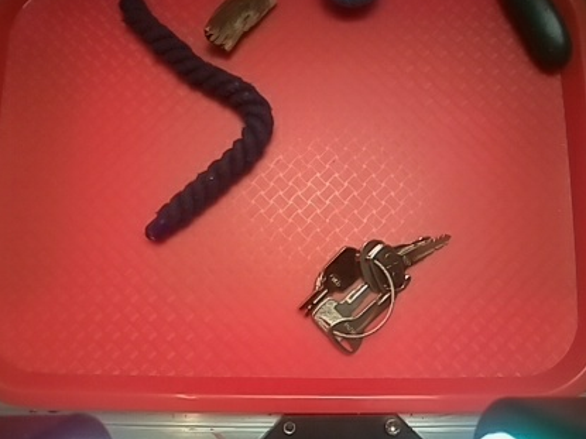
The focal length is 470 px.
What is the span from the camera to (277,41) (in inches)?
12.88

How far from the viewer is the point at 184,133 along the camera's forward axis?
31.3 cm

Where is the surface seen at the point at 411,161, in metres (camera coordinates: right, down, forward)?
(0.077, -0.038, 0.311)

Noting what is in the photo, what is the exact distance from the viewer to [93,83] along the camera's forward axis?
0.32 meters

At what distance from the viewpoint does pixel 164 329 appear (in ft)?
0.94

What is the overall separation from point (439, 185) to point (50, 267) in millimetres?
259

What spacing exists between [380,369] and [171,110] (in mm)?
217

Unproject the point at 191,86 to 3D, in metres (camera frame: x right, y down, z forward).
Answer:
(-0.068, -0.089, 0.319)

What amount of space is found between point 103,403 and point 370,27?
0.988ft

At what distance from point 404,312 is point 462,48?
18.5cm

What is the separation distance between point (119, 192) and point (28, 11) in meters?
0.15

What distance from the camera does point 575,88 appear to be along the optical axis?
31.3cm

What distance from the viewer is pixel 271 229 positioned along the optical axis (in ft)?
0.99

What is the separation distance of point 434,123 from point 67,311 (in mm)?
269

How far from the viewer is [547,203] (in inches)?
12.03

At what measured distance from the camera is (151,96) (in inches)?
12.53

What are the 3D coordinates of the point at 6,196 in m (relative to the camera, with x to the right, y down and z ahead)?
(-0.192, -0.016, 0.304)

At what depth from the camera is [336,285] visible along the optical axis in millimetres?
289
